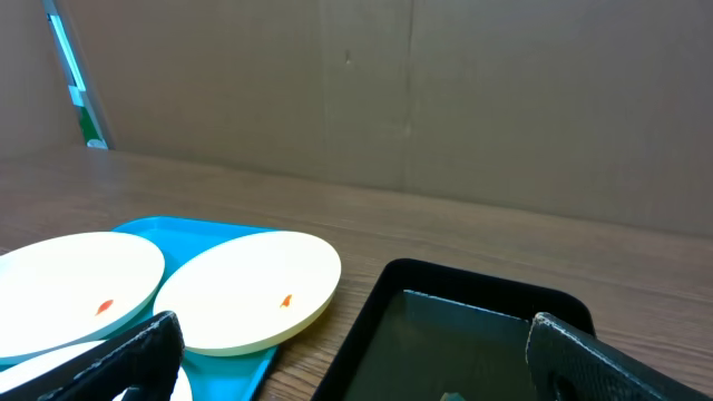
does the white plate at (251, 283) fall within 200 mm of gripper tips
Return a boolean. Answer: false
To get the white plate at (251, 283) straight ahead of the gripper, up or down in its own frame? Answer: You'd move down.
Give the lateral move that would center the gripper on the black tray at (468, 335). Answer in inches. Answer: That's 4.1 in right.
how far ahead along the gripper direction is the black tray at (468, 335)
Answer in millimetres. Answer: The black tray at (468, 335) is 177 mm ahead.
